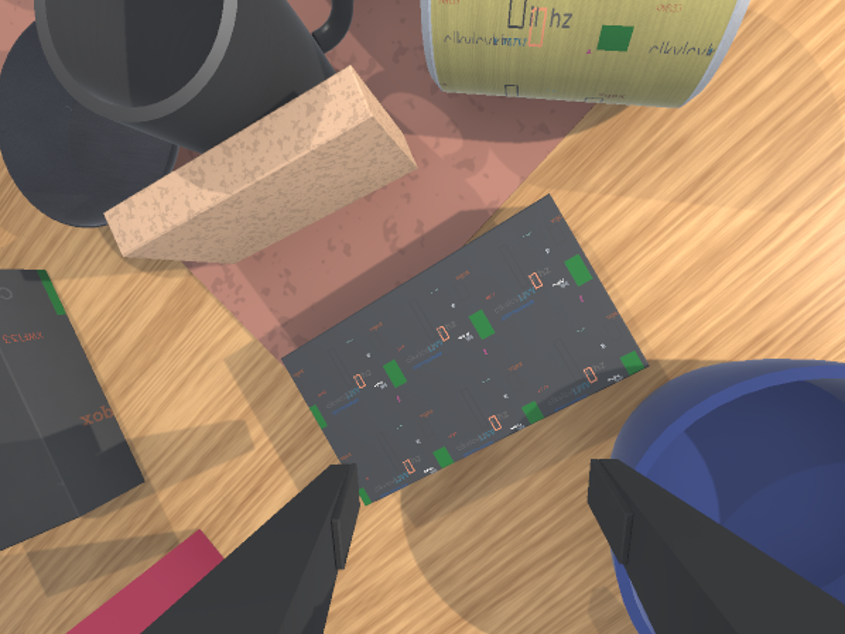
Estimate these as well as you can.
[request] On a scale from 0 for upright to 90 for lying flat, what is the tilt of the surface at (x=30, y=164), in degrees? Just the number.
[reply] 36
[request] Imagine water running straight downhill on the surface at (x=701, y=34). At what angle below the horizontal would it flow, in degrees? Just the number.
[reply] 46
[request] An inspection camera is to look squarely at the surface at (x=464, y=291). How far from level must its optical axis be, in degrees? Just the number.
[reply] 90
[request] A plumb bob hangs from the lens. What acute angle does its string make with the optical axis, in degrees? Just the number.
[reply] 13
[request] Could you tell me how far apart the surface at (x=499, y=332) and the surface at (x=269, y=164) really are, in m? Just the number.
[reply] 0.121
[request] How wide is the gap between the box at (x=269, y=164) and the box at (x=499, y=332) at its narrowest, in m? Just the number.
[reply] 0.052
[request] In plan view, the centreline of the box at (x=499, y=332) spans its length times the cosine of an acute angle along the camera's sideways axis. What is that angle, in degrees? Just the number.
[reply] 31
